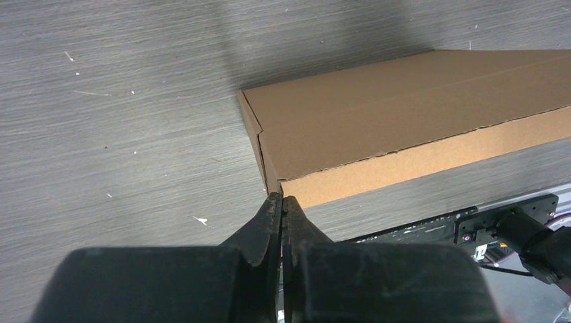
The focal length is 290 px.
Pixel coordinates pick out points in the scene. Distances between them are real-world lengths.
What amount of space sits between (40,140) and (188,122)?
0.545 feet

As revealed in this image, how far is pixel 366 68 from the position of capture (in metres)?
0.340

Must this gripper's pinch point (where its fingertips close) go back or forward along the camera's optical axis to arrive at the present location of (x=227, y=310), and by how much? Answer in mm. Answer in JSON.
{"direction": "back", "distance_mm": 117}

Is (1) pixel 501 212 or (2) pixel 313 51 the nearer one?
(2) pixel 313 51

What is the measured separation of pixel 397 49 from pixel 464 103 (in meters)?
0.209

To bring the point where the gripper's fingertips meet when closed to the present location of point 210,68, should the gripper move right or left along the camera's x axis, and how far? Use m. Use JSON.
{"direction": "left", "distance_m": 0.083}

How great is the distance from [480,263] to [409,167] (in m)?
0.540

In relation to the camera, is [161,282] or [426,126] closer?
[161,282]

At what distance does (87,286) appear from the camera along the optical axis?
3.1 cm

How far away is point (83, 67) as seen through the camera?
1.007 ft

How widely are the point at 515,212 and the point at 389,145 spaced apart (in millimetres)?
507

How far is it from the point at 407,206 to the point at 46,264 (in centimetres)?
53.3

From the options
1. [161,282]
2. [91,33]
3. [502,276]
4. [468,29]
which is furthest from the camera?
[502,276]

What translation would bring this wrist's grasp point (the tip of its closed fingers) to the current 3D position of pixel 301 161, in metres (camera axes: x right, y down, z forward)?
(0.011, -0.019, 0.004)

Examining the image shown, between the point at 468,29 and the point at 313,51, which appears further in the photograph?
the point at 468,29

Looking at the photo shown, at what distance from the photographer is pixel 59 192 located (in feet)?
1.163

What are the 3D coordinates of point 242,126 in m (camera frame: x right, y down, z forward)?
(-0.054, -0.046, 0.366)

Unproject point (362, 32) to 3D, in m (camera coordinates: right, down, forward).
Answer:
(0.093, -0.158, 0.349)

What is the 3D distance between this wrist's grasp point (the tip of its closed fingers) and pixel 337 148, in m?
0.042

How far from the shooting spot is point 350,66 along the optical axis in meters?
0.363

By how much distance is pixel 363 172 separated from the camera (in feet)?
0.505

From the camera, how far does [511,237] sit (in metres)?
0.487

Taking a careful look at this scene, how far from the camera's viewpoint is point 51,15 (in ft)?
0.933

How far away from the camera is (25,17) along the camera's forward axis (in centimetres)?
28.2

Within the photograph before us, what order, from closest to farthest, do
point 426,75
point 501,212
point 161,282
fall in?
1. point 161,282
2. point 426,75
3. point 501,212

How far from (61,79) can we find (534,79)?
1.400 ft

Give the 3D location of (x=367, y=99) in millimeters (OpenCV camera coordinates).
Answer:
(63, -49, 221)
